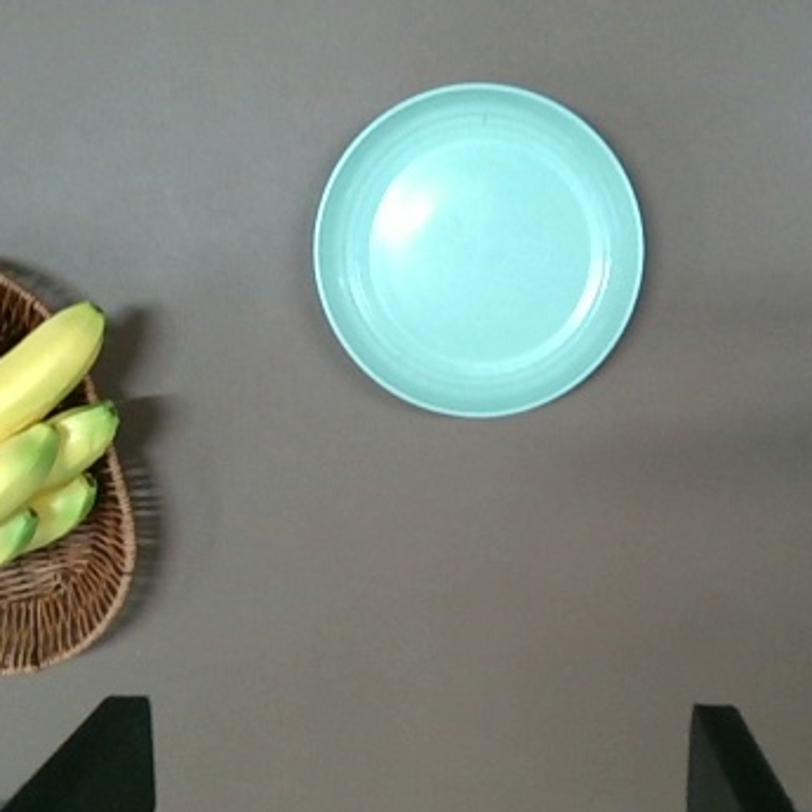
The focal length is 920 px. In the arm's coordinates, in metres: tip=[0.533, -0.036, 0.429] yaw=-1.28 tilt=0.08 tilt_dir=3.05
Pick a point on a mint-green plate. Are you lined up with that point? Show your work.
Mint-green plate: pixel (481, 248)
Where the gripper would land: (483, 406)
Error right in the picture ≈ 0.001 m
Error up in the picture ≈ 0.097 m
Picture right, in the arm's axes = (cos(yaw), sin(yaw)) = (cos(-1.28), sin(-1.28)) = (0.287, -0.958)
Picture up, in the arm's axes = (-sin(yaw), cos(yaw)) = (0.958, 0.287)
Move = error right · picture right + error up · picture up = 0.001 · (0.287, -0.958) + 0.097 · (0.958, 0.287) = (0.093, 0.027) m
Target = tip + move = (0.533, -0.036) + (0.093, 0.027) = (0.626, -0.009) m
Distance to move = √(0.093² + 0.027²) = 0.097 m
Lined up (within 0.02 m)? 0.097 ≥ 0.02, so no
